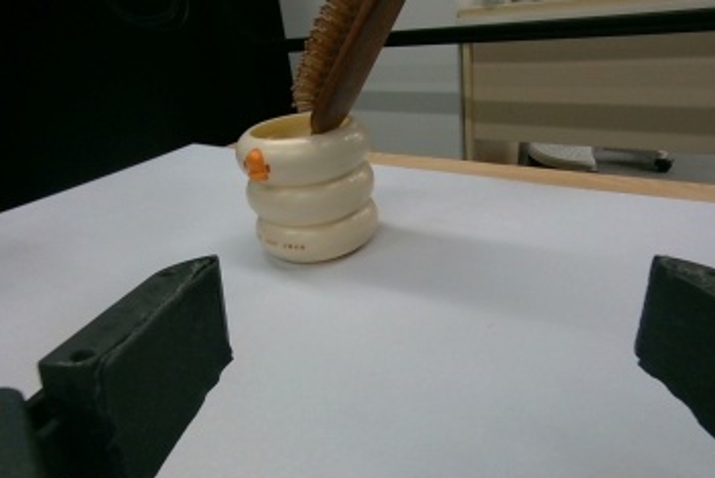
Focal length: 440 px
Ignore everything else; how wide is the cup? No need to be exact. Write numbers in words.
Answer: Ten centimetres
